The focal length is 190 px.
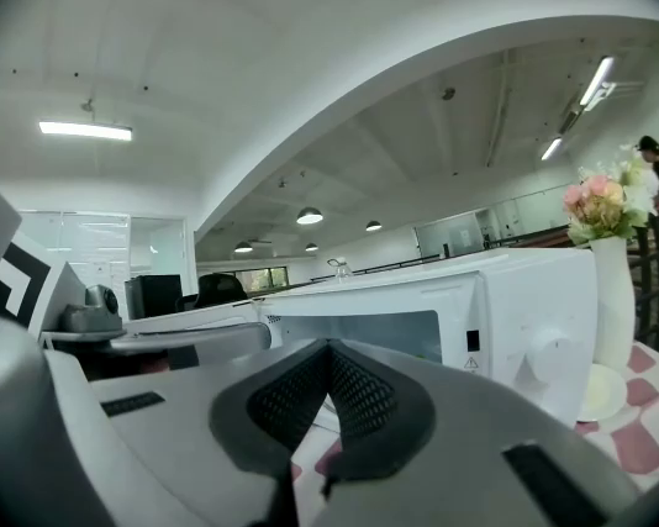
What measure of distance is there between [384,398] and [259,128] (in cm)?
214.5

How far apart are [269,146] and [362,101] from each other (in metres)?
0.881

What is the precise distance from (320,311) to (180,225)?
3477mm

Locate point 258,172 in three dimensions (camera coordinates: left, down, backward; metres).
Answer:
(0.726, -0.920, -1.693)

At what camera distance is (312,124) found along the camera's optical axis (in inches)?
46.81

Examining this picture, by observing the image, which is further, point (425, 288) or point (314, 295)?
point (314, 295)

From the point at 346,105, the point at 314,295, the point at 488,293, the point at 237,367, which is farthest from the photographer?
the point at 346,105

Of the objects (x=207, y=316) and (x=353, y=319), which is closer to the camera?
(x=207, y=316)

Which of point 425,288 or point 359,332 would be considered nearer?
point 425,288

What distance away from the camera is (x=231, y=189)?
193.4 cm

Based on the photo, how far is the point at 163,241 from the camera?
2.425 m

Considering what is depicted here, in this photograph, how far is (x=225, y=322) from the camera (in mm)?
271

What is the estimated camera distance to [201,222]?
262.6 cm

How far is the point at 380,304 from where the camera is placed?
202 millimetres

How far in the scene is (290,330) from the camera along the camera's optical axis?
374 mm

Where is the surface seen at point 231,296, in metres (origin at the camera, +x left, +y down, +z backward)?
(0.607, 0.212, -1.076)

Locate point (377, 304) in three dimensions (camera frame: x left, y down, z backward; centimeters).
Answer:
(-5.3, 4.6, -20.4)

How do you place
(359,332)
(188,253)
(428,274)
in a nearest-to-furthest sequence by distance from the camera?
(428,274), (359,332), (188,253)

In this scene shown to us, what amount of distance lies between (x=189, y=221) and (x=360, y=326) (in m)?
3.356

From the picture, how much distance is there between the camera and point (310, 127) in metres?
1.221

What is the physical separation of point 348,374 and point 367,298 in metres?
0.127

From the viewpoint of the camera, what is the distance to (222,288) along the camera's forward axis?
1030mm

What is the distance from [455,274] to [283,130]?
1699mm
